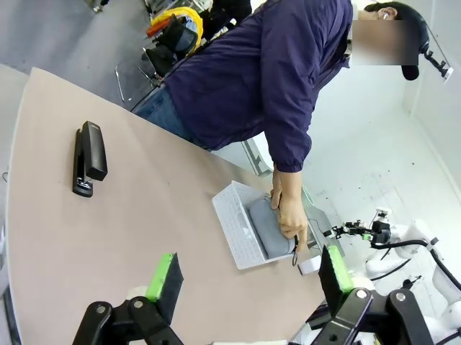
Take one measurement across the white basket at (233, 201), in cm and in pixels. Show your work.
True size ~ 21.0 cm
Opposite edges: (233, 181), (265, 262)
Size in pixels = sqrt((265 - 233)**2 + (262 - 181)**2) = 87 px
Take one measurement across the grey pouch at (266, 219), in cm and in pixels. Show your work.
True size ~ 18.2 cm
Opposite edges: (258, 200), (283, 254)
Size in pixels = sqrt((283 - 258)**2 + (254 - 200)**2) = 60 px
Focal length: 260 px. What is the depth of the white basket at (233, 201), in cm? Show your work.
Distance from the camera = focal length * true size / size in pixels = 260 * 21.0 / 87 = 62.8 cm
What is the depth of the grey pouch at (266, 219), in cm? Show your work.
Distance from the camera = focal length * true size / size in pixels = 260 * 18.2 / 60 = 78.9 cm
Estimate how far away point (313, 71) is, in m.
0.597
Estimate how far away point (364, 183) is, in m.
3.398
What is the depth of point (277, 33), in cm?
54.3
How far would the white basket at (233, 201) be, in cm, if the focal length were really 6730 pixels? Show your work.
Distance from the camera = focal length * true size / size in pixels = 6730 * 21.0 / 87 = 1624.5 cm
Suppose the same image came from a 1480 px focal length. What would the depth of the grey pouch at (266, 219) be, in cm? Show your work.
Distance from the camera = focal length * true size / size in pixels = 1480 * 18.2 / 60 = 448.9 cm
